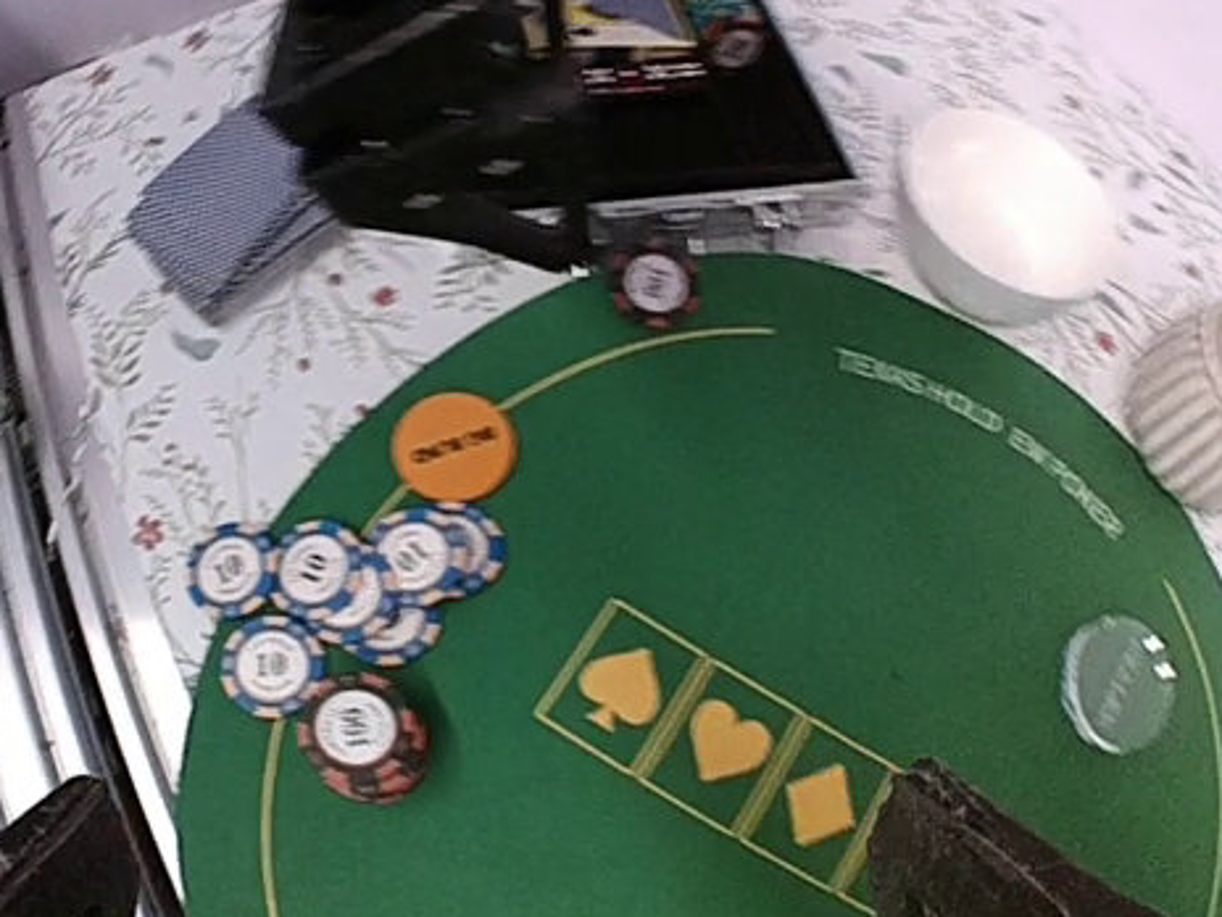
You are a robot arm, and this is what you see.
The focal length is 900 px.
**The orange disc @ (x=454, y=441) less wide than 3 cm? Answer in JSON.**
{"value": false}

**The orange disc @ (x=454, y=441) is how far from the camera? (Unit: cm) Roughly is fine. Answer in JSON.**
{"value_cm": 37}

